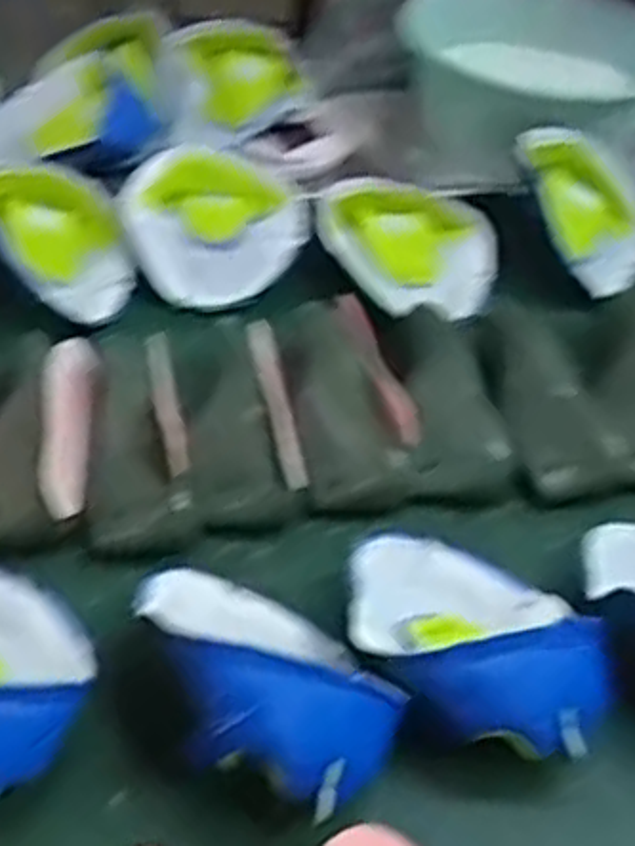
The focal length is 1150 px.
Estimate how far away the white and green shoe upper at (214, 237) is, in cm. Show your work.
Edges: (123, 226), (311, 226)
Physical span ≈ 18.4 cm
Apparent span = 311 - 123 = 188 px
Depth = focal length * physical span / apparent span = 1150 * 18.4 / 188 = 112.6 cm
